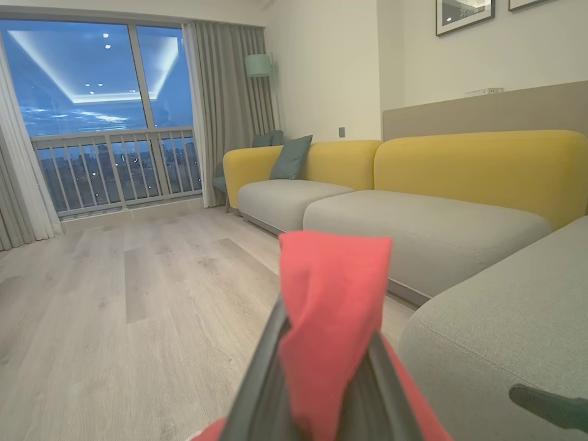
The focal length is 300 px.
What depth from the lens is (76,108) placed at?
10.593 feet

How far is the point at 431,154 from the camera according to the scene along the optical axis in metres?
1.616

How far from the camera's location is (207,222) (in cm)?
304.8

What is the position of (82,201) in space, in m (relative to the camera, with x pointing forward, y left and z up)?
(3.387, 2.230, 0.208)

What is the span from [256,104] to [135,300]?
2.837 metres

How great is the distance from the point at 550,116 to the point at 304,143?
1.908 m

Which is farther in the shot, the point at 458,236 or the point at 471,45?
the point at 471,45

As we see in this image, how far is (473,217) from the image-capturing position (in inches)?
44.39

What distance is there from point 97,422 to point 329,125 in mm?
2702

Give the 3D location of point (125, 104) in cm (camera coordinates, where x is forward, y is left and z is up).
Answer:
(343.9, 184.5, 128.2)

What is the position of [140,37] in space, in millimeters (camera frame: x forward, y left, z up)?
(3366, 1684, 2018)

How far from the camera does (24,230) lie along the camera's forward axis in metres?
2.876

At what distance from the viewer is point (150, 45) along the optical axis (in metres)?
3.430

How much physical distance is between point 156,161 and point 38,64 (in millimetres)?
1360

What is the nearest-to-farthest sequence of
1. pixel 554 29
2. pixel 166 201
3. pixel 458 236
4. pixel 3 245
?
pixel 458 236, pixel 554 29, pixel 3 245, pixel 166 201

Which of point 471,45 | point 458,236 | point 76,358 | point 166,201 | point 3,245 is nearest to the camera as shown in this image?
point 458,236

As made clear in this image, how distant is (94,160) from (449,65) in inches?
139.17

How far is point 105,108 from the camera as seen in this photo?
334.6cm

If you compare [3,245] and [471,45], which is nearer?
[471,45]

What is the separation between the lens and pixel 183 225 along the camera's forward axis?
10.036 feet

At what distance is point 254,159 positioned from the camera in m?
2.986

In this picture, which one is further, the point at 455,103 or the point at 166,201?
the point at 166,201

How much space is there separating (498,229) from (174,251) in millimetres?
2082
